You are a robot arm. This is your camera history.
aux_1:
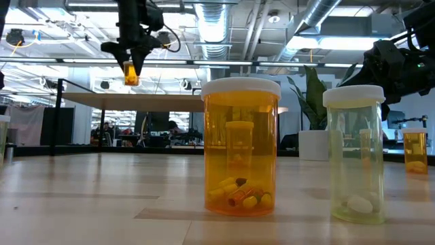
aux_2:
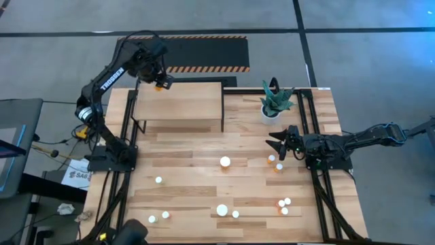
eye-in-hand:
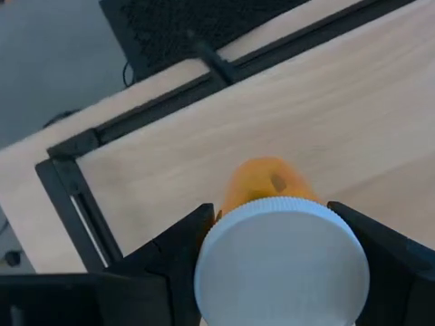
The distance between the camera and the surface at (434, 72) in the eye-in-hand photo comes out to 16.5 cm.
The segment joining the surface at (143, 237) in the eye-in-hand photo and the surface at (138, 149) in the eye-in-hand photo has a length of 6.1 cm.
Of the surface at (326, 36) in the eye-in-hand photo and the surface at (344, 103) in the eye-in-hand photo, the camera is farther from the surface at (326, 36) in the eye-in-hand photo.
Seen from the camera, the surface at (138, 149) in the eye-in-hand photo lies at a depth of 19.9 cm.
